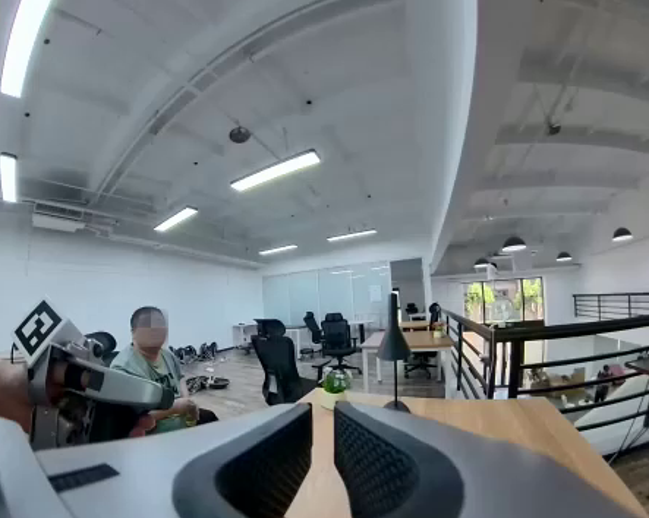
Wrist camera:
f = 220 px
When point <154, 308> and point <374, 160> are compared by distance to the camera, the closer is point <154, 308>.
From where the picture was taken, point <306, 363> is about 4.37 m away.
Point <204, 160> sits 3.27 m from the camera.
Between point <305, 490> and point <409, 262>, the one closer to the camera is point <305, 490>.
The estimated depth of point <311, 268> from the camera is 6.44 m.
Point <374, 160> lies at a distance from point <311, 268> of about 3.57 m.
